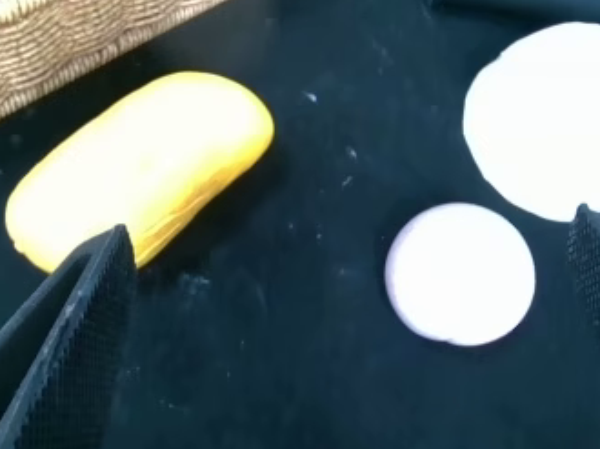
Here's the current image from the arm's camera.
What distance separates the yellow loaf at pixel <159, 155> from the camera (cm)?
23.5 centimetres.
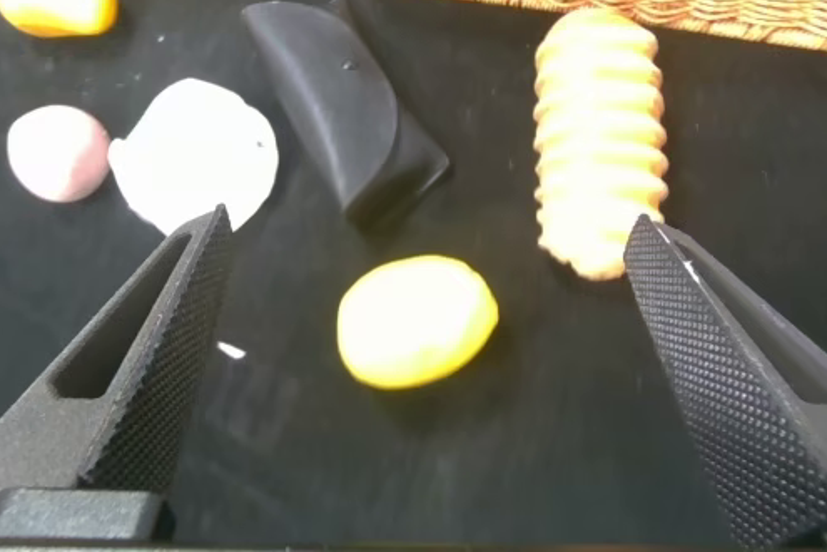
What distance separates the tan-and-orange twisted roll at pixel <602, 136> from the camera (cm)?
26.6 centimetres.
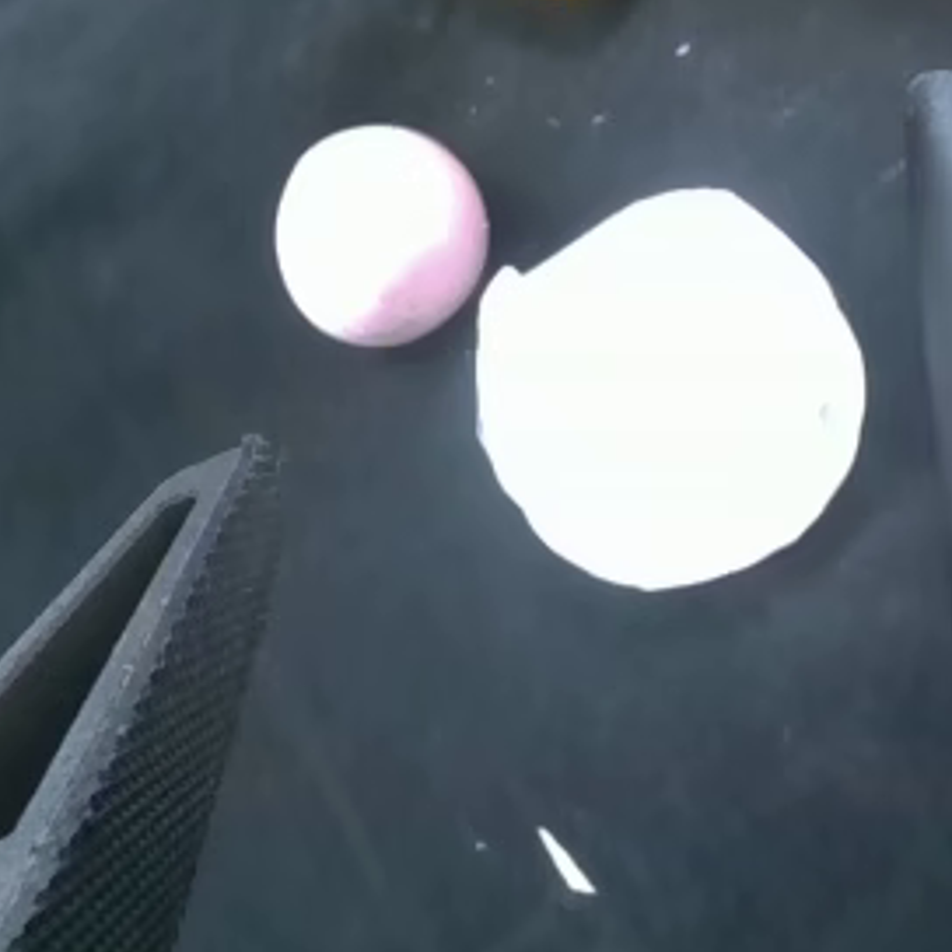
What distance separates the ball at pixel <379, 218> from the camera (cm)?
34.3 centimetres.
